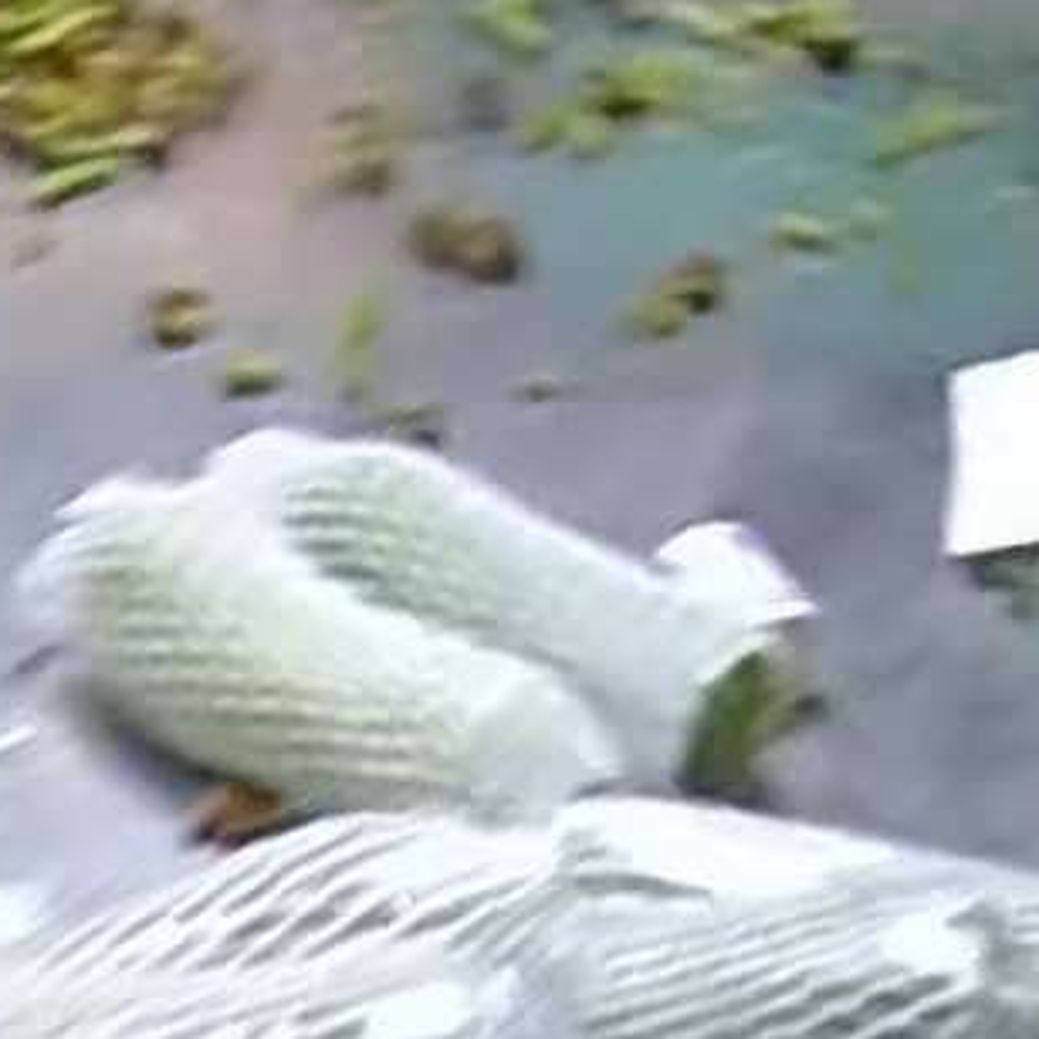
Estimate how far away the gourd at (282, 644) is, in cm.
89.2
